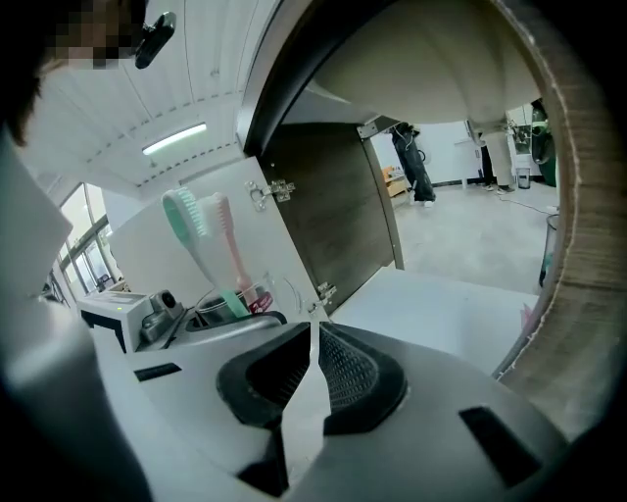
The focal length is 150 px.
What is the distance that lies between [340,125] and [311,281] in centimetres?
50.2

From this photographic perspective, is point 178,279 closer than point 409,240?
Yes

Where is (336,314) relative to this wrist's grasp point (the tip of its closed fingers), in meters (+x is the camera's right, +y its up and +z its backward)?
(0.077, -0.142, -0.314)

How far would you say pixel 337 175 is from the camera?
15.90 inches

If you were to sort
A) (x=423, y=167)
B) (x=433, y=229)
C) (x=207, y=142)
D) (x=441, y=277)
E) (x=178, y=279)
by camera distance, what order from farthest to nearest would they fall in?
(x=207, y=142) > (x=423, y=167) > (x=433, y=229) > (x=441, y=277) > (x=178, y=279)

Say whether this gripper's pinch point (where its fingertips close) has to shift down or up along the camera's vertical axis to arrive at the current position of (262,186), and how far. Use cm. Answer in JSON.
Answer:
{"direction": "up", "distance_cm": 18.0}

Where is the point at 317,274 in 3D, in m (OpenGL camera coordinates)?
(0.012, -0.067, -0.394)

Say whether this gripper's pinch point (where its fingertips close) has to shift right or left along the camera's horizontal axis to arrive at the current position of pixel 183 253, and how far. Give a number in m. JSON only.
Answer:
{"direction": "left", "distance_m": 0.236}

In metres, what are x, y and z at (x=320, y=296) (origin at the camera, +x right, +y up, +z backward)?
(0.021, -0.131, -0.398)

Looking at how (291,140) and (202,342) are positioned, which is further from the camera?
(291,140)

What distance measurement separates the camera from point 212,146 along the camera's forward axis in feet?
9.459

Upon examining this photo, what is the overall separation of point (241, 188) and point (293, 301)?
269 millimetres

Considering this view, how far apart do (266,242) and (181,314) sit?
0.654 feet

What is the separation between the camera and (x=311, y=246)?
1.235 feet

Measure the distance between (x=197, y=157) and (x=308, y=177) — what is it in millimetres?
4533

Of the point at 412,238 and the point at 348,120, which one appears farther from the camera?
the point at 412,238

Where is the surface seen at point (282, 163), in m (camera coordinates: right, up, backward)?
(-0.073, 0.204, -0.320)

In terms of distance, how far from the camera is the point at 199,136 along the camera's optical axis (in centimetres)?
227.2

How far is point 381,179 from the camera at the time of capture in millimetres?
507

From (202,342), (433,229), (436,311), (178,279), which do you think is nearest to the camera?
(202,342)

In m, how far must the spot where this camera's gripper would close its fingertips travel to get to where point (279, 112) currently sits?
0.247

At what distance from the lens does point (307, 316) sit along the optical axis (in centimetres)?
35.6

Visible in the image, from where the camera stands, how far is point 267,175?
30.5 centimetres

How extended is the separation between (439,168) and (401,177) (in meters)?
1.461

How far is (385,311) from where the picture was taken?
0.359m

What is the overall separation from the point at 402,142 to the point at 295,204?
2.176 metres

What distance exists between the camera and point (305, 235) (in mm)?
366
